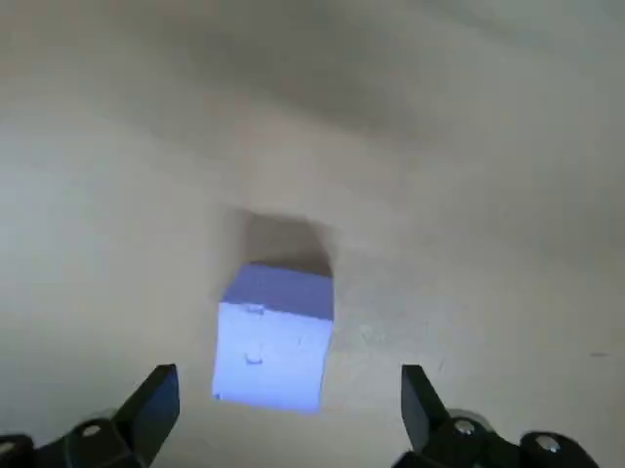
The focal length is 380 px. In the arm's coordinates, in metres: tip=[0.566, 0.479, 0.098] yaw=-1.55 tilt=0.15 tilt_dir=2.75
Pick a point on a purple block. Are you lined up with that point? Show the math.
Purple block: at (276, 311)
Going straight down, the gripper lands at: (299, 334)
Offset right in the image: about -0.011 m
Offset up in the image: about 0.011 m
Image right, in the arm's axes = (cos(yaw), sin(yaw)) = (cos(-1.55), sin(-1.55)) = (0.021, -1.000)
Image up, in the arm's axes = (-sin(yaw), cos(yaw)) = (1.000, 0.021)
Move = offset right * image right + offset up * image up = -0.011 * (0.021, -1.000) + 0.011 * (1.000, 0.021) = (0.011, 0.011) m
Target = tip + move = (0.566, 0.479) + (0.011, 0.011) = (0.577, 0.490) m
Length of the move = sqrt(0.011^2 + 0.011^2) = 0.016 m
Lined up (within 0.02 m)? 0.016 < 0.02, so yes
